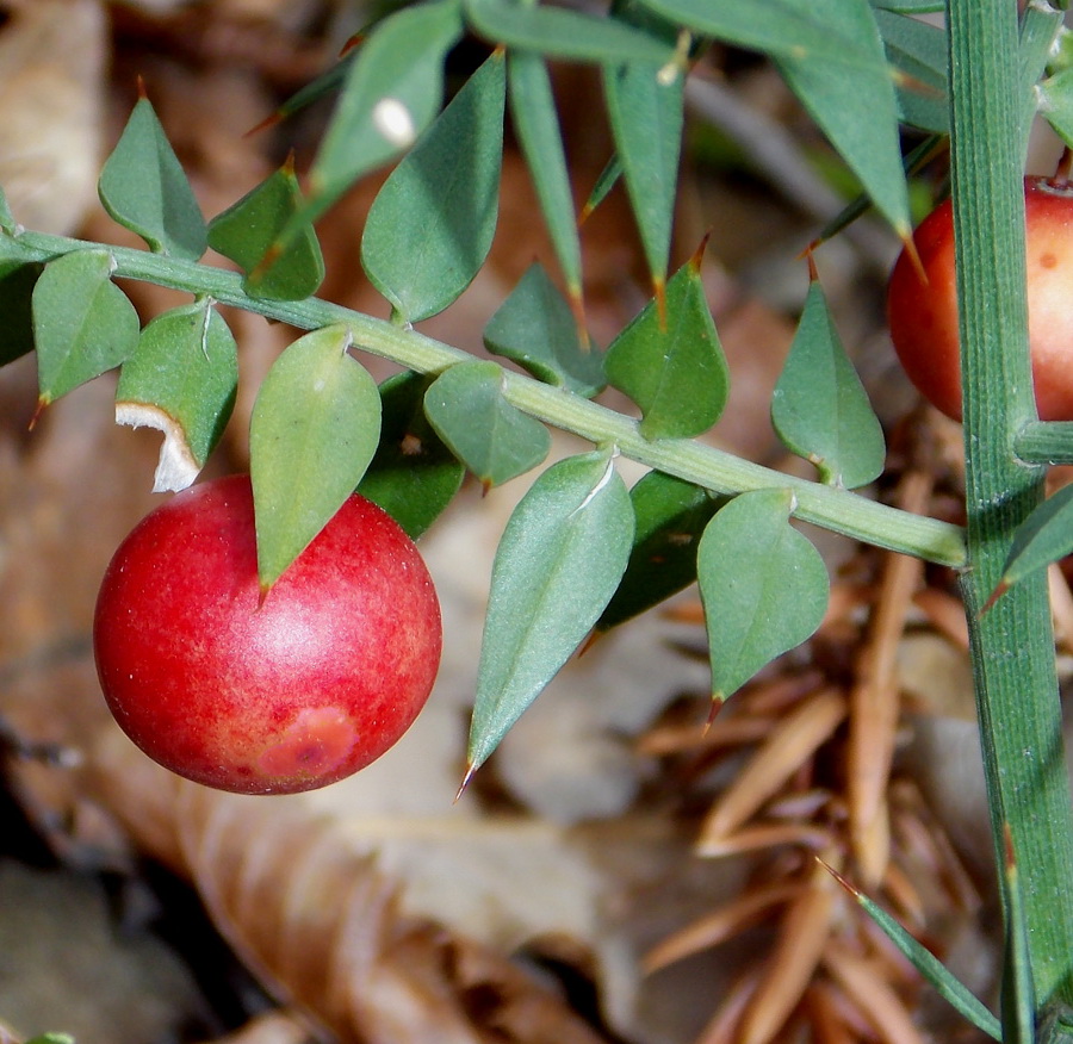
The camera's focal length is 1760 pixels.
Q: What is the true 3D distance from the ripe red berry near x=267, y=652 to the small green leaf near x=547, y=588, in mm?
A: 10 mm
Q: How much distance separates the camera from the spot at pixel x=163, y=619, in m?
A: 0.059 m
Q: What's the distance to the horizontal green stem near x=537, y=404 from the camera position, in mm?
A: 62 mm
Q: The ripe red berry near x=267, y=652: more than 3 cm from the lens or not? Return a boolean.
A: true
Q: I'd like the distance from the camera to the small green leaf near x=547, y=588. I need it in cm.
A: 6.0 cm
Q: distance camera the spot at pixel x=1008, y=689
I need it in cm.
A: 6.3 cm
